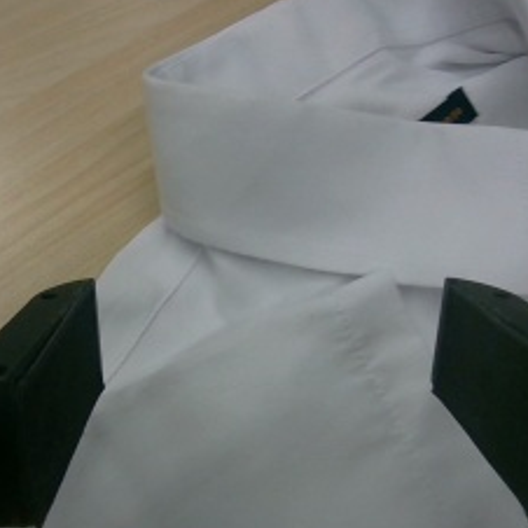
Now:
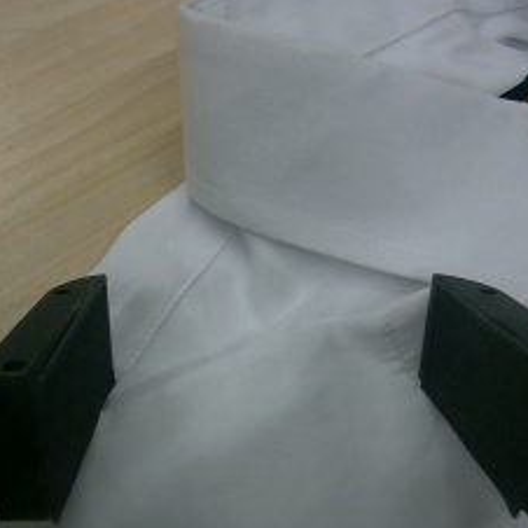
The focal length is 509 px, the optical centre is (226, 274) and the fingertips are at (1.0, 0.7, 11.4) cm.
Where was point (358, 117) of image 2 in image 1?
[290, 148]
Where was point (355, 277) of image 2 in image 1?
[305, 279]
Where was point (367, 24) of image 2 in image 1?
[305, 69]
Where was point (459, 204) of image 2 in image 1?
[380, 212]
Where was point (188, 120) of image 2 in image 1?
[157, 163]
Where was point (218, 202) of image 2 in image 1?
[187, 226]
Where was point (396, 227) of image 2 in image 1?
[331, 235]
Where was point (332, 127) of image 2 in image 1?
[270, 158]
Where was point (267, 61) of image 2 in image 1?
[213, 110]
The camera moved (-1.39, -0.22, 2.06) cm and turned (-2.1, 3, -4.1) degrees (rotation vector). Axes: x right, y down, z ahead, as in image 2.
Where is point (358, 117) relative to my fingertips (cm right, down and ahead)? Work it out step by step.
Match in image 1: (290, 148)
Lens distortion: small
Without the rotation = (290, 148) rotated by (2.1, -3, 4.1) degrees = (273, 133)
Disparity in x = 273 − 358 = -85 px
Pixels from centre = 273 − 226 = 47 px
Depth = (focal length × move right − pixels from centre × move ahead) / disparity = (509 × (-1.39) − 47 × 2.06) / (-85) = (-707.51 − 96.82) / (-85) = -804.33 / (-85) = 9.5 cm
Right of the camera = (x − centre x) × depth / focal length = (358 − 226) × 9.5 / 509 = 2.5 cm
Down from the camera = (y − centre y) × depth / focal length = (117 − 274) × 9.5 / 509 = -2.9 cm
From the fingertips = (right, down, depth) − fingertips = (2.5, -2.9, 9.5) − (1.0, 0.7, 11.4) = (1.5, -3.6, -1.9) cm
Between the fingers? no
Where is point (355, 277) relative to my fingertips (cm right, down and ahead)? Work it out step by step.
Match in image 1: (305, 279)
Lens distortion: small
Without the rotation = (305, 279) rotated by (2.1, -3, 4.1) degrees = (278, 265)
Disparity in x = 278 − 355 = -77 px
Pixels from centre = 278 − 226 = 52 px
Depth = (focal length × move right − pixels from centre × move ahead) / disparity = (509 × (-1.39) − 52 × 2.06) / (-77) = (-707.51 − 107.12) / (-77) = -814.63 / (-77) = 10.6 cm
Right of the camera = (x − centre x) × depth / focal length = (355 − 226) × 10.6 / 509 = 2.7 cm
Down from the camera = (y − centre y) × depth / focal length = (277 − 274) × 10.6 / 509 = 0.1 cm
From the fingertips = (right, down, depth) − fingertips = (2.7, 0.1, 10.6) − (1.0, 0.7, 11.4) = (1.7, -0.6, -0.8) cm
Between the fingers? yes
